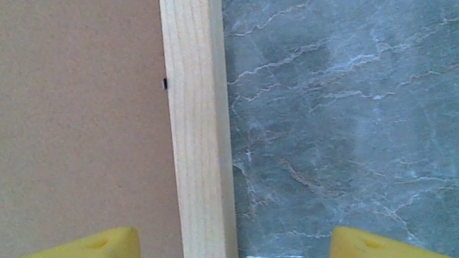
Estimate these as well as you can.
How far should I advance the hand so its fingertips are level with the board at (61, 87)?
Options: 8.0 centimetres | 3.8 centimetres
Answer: 8.0 centimetres
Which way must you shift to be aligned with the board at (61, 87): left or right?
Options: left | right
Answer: left
